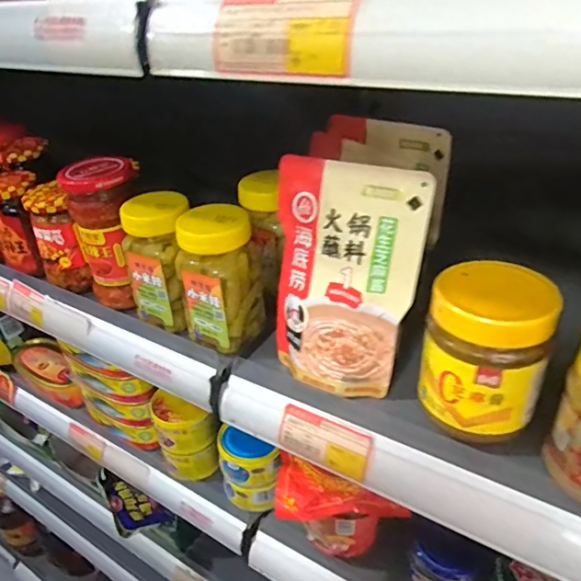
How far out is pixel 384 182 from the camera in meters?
0.342

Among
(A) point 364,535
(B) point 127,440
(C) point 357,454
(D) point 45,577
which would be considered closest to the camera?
(C) point 357,454

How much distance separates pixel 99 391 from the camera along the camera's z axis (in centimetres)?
60.0

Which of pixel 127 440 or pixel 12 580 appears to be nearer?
pixel 127 440

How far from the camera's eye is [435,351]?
1.102 feet

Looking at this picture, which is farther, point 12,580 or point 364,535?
point 12,580

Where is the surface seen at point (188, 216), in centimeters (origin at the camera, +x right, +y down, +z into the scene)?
(-8.0, -5.8, 40.9)

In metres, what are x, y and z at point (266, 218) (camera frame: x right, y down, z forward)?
(-0.022, -0.064, 0.462)

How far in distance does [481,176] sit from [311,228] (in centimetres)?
24.4

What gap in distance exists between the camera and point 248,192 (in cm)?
46.7

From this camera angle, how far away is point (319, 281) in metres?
0.379

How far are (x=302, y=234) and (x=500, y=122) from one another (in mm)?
256

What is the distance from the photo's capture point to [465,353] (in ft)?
1.075

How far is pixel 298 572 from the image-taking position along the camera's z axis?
539mm

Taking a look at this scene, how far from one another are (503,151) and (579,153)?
65 mm

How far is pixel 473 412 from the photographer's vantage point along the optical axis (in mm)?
332

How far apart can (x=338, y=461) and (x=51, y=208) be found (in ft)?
1.137

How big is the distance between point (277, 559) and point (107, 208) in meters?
0.395

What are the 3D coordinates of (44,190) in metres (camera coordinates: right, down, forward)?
(-0.246, -0.100, 0.510)

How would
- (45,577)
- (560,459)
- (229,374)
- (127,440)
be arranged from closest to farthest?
(560,459), (229,374), (127,440), (45,577)

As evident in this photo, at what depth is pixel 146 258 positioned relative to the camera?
17.23 inches

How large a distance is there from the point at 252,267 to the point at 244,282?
0.014 metres

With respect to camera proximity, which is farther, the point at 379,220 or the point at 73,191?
the point at 73,191
